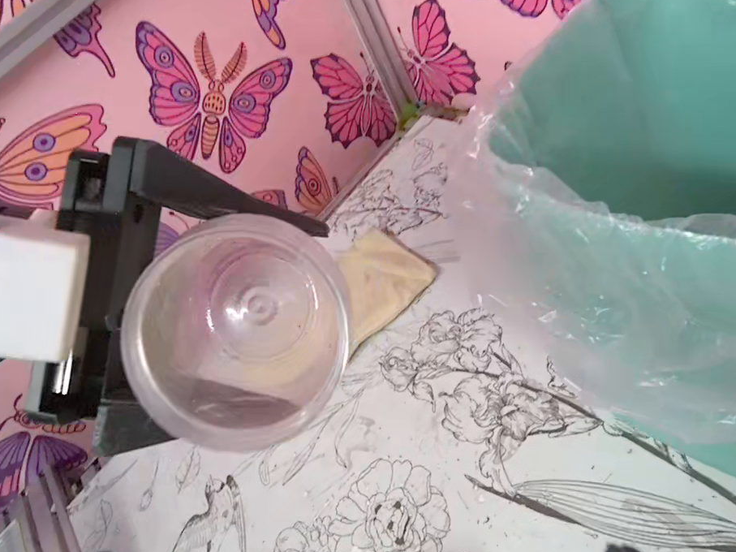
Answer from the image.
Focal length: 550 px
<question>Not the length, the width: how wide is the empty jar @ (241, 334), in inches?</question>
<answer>2.7 inches</answer>
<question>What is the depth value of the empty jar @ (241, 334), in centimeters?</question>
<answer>17.6 centimeters</answer>
